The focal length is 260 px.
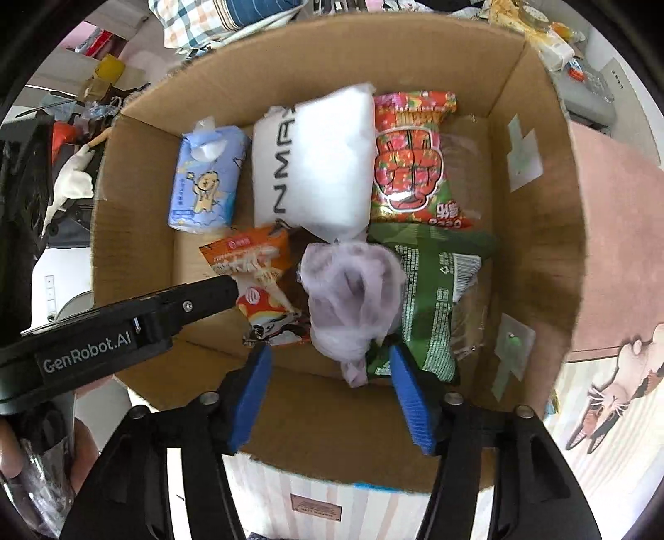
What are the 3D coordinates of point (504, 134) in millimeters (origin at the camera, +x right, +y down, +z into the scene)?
(126, -106, 129)

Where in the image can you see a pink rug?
(613, 249)

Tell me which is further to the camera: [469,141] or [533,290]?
[469,141]

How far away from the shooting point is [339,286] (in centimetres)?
12.6

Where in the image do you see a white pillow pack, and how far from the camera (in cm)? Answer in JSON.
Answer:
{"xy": [319, 165], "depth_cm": 13.6}

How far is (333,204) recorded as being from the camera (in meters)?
0.14

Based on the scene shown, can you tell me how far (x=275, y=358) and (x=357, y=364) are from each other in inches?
3.61

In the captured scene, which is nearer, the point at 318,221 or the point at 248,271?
the point at 318,221

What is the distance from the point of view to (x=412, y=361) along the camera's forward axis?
3.92 inches

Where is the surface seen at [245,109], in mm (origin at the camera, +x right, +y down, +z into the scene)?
(-76, -156, 184)

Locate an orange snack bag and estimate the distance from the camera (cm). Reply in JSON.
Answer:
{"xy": [261, 283], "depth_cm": 17.6}

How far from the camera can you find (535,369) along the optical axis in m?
0.10

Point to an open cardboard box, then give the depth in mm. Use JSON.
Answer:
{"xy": [535, 270], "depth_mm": 109}

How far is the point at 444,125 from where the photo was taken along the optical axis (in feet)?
0.55

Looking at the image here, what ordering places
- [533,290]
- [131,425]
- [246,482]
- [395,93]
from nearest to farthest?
[131,425], [533,290], [395,93], [246,482]

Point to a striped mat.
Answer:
(593, 469)

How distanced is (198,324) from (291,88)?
0.25 m

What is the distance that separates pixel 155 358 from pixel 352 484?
0.22 metres

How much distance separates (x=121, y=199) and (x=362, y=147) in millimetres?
229

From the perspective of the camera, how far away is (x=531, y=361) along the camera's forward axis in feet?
0.33

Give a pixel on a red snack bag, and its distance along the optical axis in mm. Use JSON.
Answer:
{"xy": [410, 162], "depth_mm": 147}

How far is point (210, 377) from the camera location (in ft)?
0.64

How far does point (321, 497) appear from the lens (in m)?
0.25
